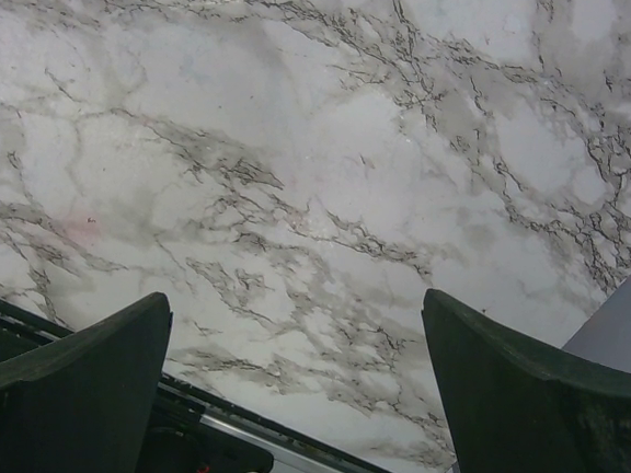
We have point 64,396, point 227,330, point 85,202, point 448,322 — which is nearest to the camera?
point 64,396

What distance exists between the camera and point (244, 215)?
34.1 centimetres

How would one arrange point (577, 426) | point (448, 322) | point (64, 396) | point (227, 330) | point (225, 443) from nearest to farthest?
1. point (577, 426)
2. point (64, 396)
3. point (448, 322)
4. point (227, 330)
5. point (225, 443)

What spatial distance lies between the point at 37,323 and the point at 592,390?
1.399ft

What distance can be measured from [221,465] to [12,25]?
41.6 centimetres

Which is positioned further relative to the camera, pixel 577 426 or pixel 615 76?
pixel 615 76

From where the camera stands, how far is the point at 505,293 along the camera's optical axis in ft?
1.220

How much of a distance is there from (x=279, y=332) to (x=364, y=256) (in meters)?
0.102

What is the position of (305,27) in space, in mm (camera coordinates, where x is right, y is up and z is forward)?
(-7, 143, 296)

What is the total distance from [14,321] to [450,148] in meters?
0.397

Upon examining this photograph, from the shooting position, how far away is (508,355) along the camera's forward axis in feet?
0.280

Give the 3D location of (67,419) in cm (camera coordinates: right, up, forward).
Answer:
(-5.0, -3.7, 8.6)

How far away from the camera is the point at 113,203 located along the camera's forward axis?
1.102ft

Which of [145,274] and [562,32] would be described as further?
[145,274]

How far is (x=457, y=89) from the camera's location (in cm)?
31.2

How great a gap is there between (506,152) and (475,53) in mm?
77

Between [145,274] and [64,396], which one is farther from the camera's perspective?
[145,274]

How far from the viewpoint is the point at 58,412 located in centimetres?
8.3

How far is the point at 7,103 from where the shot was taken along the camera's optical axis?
1.011 ft

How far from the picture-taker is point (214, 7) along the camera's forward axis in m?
0.290

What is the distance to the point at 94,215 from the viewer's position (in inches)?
13.33

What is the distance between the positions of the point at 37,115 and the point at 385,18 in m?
0.259

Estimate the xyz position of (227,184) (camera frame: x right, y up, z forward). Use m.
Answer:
(-0.068, 0.040, 0.332)
